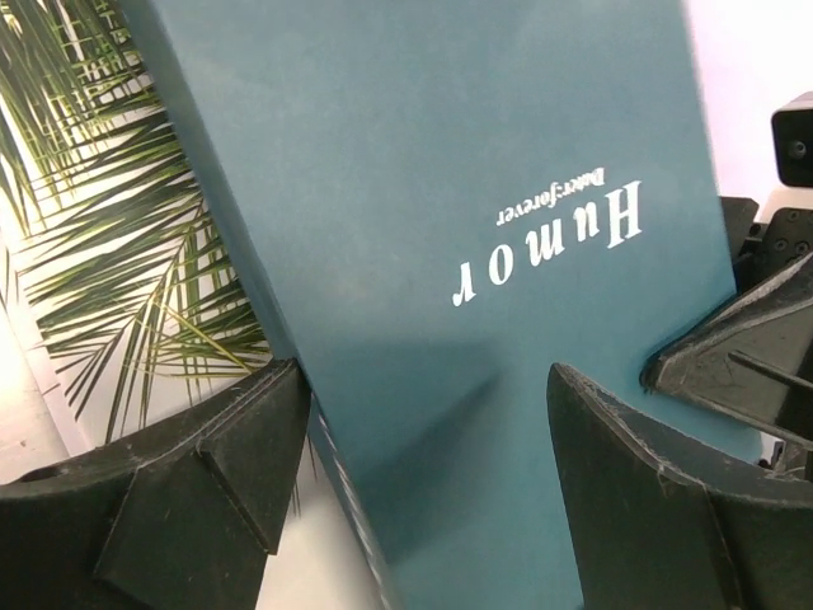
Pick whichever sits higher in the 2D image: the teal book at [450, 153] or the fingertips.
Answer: In the 2D image, the teal book at [450, 153] appears higher than the fingertips.
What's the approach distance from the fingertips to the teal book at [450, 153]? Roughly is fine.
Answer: The teal book at [450, 153] lies ahead of the gripper tips, along the gripper axis, by 0.05 m.
